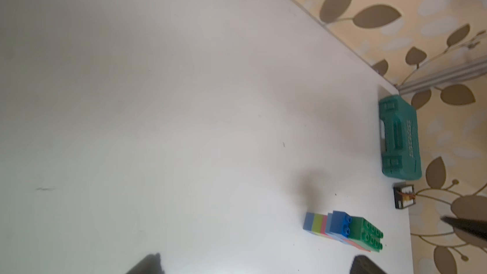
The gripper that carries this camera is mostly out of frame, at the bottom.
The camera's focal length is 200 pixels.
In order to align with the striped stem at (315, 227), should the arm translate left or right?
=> Right
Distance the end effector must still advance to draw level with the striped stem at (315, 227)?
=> 19.5 centimetres
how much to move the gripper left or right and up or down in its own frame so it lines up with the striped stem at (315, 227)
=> 10.5 centimetres to the right, 18.0 centimetres down
